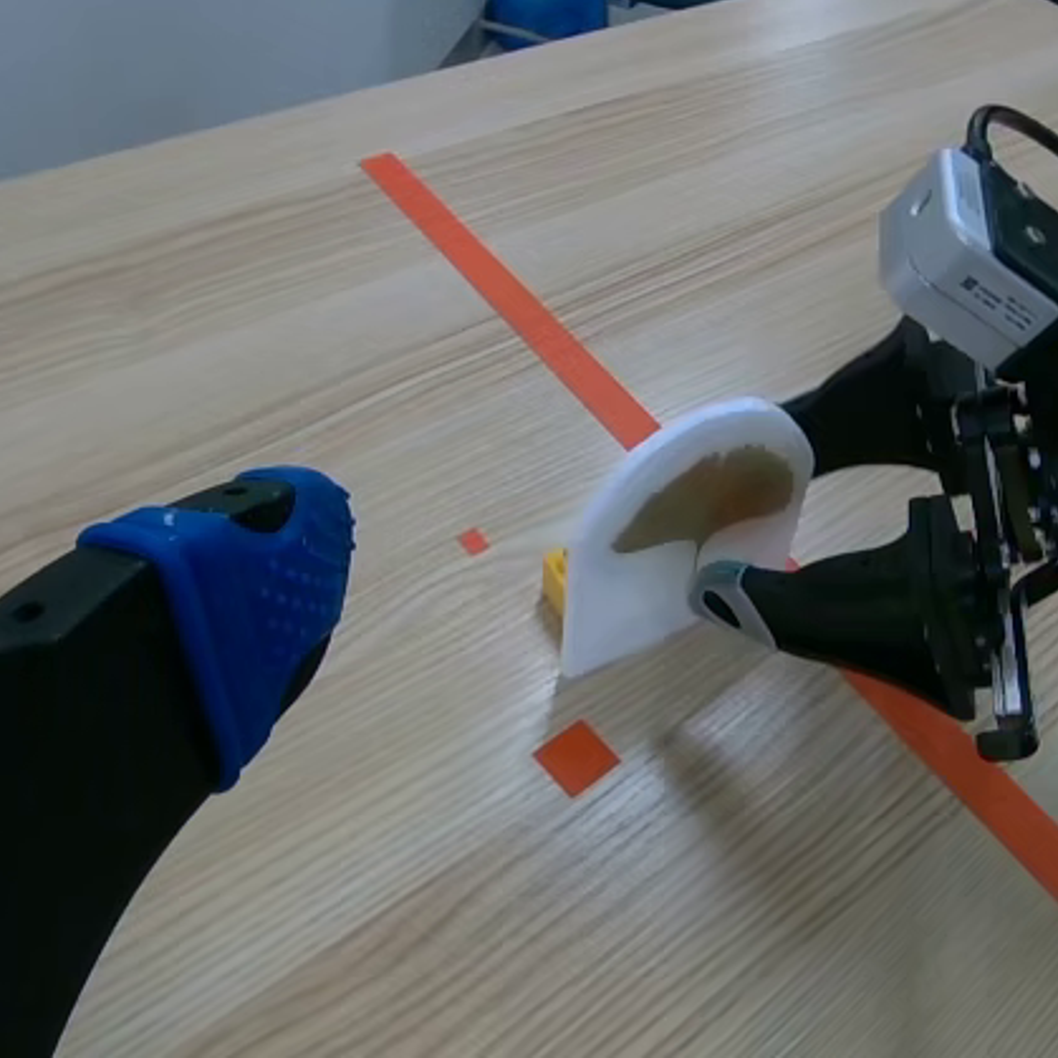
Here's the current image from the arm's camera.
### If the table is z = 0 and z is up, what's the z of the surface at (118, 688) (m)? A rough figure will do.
about 0.22 m

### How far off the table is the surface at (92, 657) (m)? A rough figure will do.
about 0.22 m

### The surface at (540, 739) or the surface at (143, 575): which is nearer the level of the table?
the surface at (540, 739)

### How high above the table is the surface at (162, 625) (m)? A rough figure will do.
about 0.22 m

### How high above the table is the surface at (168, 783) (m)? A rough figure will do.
about 0.21 m

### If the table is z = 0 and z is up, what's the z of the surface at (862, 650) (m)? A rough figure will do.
about 0.08 m

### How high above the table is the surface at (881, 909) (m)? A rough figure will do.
about 0.00 m

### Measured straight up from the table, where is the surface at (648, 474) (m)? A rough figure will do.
about 0.09 m

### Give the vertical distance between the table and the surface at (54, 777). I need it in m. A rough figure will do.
about 0.22 m

